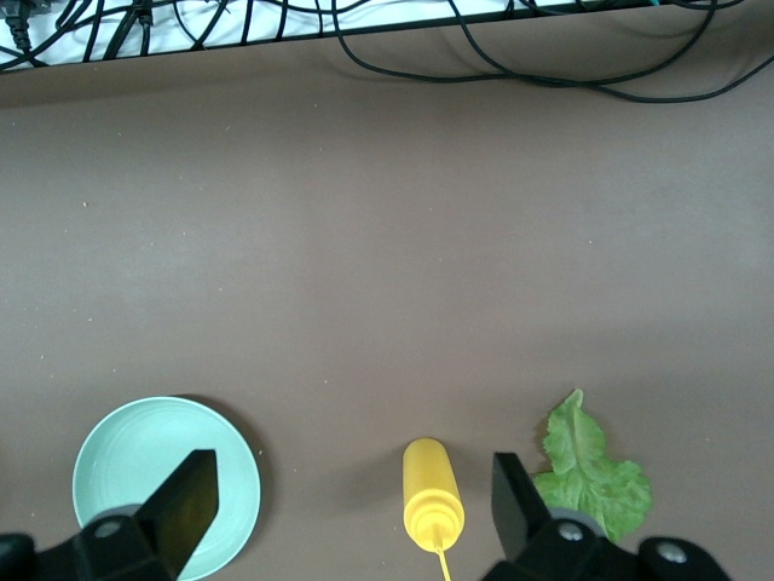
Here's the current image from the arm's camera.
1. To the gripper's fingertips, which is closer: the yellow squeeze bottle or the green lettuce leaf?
yellow squeeze bottle
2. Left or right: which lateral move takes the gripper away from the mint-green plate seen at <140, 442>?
right
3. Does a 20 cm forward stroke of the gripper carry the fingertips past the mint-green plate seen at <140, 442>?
no
